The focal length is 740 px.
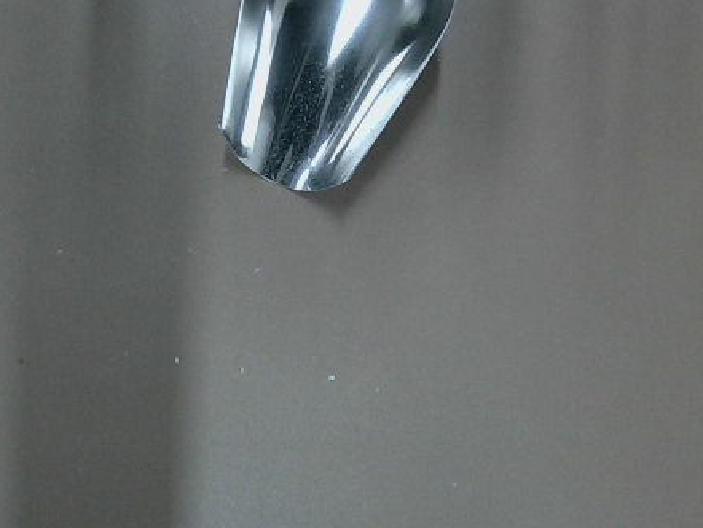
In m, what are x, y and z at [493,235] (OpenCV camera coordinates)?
(0.072, -0.015, 0.381)

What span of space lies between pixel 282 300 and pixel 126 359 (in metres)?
0.085

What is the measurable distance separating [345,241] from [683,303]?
0.575 ft

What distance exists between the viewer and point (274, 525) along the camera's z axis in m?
0.378

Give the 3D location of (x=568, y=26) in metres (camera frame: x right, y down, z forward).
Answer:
(0.109, -0.120, 0.379)

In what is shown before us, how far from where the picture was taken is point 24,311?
1.199 feet

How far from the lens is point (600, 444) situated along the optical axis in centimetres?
38.8

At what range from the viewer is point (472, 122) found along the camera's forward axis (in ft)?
1.239

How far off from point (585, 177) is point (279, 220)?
0.157 metres

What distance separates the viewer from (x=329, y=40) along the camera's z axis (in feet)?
1.141

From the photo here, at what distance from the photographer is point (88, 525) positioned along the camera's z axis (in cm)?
37.1

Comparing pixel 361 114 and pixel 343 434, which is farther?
pixel 343 434

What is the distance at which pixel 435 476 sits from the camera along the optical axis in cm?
38.3

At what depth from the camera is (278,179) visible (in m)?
0.364

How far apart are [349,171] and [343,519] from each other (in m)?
0.177

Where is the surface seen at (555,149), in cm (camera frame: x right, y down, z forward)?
(10.3, -5.8, 38.1)

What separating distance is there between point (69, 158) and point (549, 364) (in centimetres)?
26.6

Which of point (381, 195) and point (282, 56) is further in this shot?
point (381, 195)

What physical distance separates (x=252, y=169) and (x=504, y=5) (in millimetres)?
152

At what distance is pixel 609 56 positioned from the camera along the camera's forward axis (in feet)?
1.251
